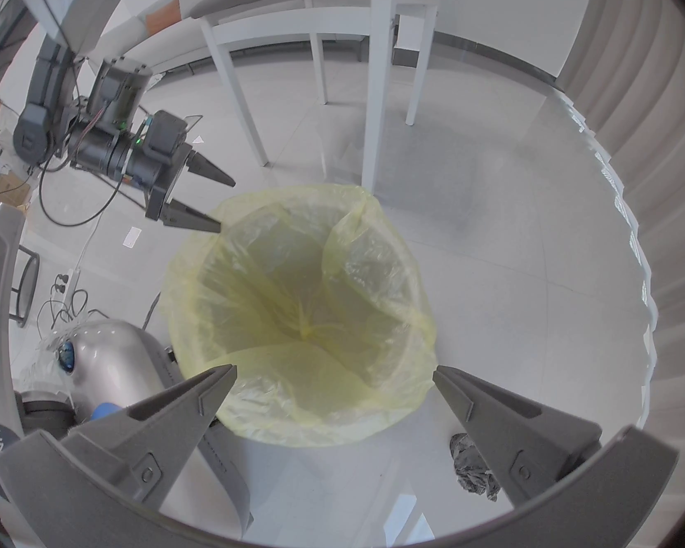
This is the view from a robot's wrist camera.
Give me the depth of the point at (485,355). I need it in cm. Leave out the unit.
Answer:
37.4
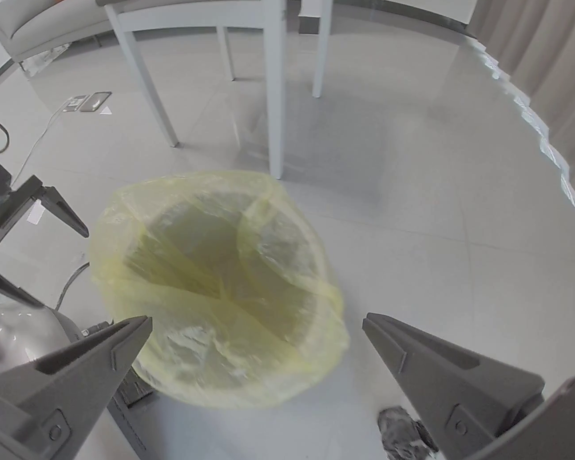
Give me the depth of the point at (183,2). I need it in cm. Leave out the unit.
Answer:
21.1
